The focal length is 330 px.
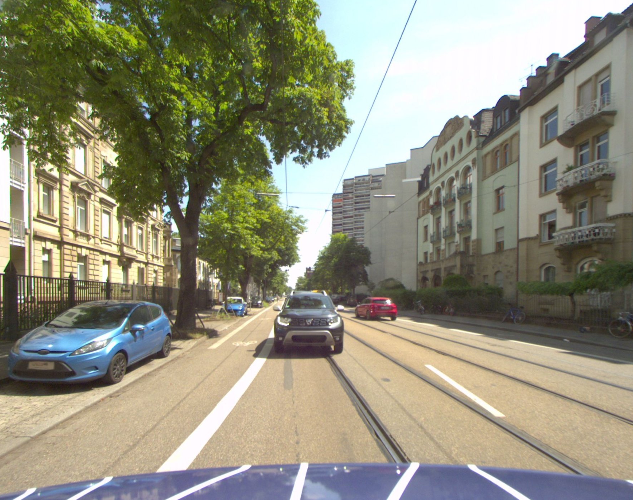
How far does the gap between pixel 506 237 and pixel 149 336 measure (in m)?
28.7

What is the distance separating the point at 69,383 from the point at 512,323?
1918 centimetres

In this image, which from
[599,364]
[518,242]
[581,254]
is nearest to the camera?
[599,364]

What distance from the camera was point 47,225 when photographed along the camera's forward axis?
1885 cm

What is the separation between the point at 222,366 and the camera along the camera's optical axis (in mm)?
7499

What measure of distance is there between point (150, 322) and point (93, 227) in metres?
20.3

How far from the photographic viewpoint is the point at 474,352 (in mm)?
9533

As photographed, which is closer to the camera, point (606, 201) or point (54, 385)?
point (54, 385)

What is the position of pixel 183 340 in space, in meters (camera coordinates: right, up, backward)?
(-4.52, -3.08, -10.55)

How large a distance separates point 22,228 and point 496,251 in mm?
33439

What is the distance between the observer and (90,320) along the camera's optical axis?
21.7 ft

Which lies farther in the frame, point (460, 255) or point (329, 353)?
point (460, 255)

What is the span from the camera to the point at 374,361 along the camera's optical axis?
26.3 ft

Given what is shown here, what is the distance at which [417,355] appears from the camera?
8.86m

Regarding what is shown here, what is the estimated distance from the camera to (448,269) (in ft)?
108

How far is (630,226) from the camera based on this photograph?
18.2 m

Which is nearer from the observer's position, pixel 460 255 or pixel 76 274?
pixel 76 274

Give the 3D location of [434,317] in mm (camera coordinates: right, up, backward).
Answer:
(8642, -5034, -23805)

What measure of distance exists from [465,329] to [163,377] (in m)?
14.8

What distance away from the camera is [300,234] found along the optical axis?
2878cm

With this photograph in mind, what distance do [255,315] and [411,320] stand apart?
12369mm

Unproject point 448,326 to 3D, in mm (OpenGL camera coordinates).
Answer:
(7241, -4287, -17829)

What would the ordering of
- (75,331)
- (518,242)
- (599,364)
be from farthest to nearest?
(518,242) > (599,364) > (75,331)
